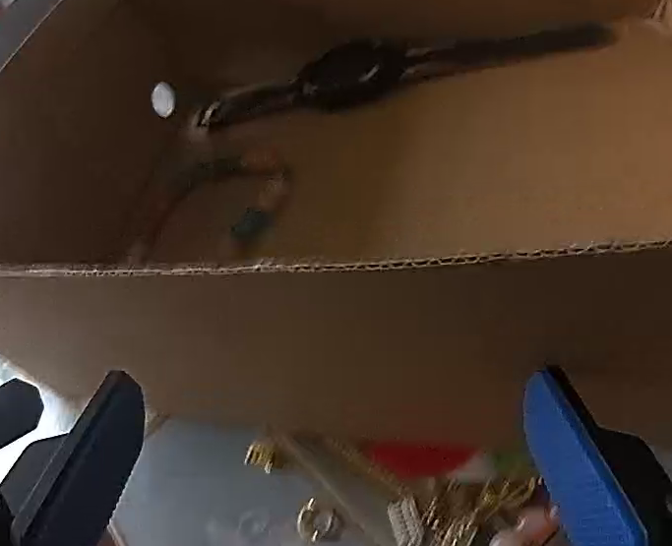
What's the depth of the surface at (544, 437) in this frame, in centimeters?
Around 10.4 cm.
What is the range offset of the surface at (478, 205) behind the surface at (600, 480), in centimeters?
Around 16.2 cm.
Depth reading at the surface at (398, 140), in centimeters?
Around 28.1 cm.
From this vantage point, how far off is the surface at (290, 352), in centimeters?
Around 13.8 cm.
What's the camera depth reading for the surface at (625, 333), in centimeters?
Around 9.9 cm.
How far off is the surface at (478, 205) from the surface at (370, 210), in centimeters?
Around 4.8 cm.
